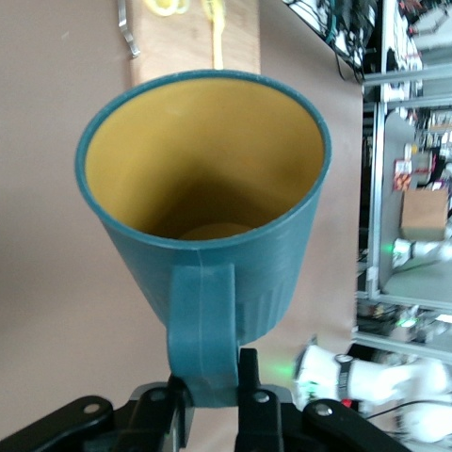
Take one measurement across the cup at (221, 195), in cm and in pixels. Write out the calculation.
Actual span: about 10.1 cm
Edge pixels: (162, 77), (282, 314)
Span in pixels = sqrt((282 - 162)^2 + (314 - 77)^2) = 266 px
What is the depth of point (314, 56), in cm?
100.8
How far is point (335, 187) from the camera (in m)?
1.304
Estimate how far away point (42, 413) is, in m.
0.389
